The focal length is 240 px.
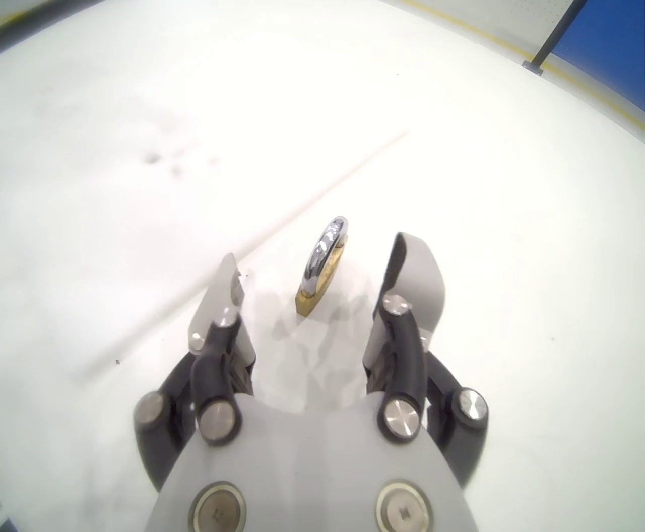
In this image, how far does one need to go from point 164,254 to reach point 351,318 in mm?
127

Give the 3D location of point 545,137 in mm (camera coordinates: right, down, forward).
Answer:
(236, -122, 228)

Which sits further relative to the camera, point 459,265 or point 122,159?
point 122,159

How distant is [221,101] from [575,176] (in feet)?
1.119

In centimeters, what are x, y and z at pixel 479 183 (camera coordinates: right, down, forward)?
(13.9, -6.2, 19.8)

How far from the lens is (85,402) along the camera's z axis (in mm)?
121

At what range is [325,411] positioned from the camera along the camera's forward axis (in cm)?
12.8

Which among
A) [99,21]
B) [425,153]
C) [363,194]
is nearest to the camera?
[363,194]

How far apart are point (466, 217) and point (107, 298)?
0.253 m

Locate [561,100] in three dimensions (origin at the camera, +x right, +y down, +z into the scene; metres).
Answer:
(0.294, -0.186, 0.258)

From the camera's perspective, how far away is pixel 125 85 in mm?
227

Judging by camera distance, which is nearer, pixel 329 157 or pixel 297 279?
pixel 297 279

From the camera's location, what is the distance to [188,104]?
8.57 inches

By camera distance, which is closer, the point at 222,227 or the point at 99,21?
the point at 222,227

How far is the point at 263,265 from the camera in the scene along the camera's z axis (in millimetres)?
159

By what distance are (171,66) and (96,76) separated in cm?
7.9

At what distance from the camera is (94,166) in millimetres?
184

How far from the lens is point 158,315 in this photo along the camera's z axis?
0.142 metres

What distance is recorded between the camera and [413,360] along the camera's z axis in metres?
0.065

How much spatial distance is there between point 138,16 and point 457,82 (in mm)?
409

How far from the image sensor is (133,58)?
24.6 centimetres

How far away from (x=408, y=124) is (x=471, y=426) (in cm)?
23.8

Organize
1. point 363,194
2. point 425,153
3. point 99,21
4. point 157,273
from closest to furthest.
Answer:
point 157,273
point 363,194
point 425,153
point 99,21
